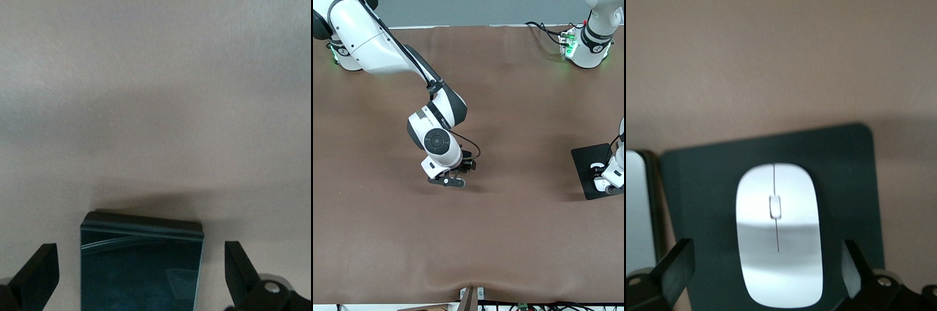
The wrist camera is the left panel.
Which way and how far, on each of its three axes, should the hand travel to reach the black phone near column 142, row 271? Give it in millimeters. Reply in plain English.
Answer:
Roughly 1 millimetre to the right, 12 millimetres down and 5 millimetres back.
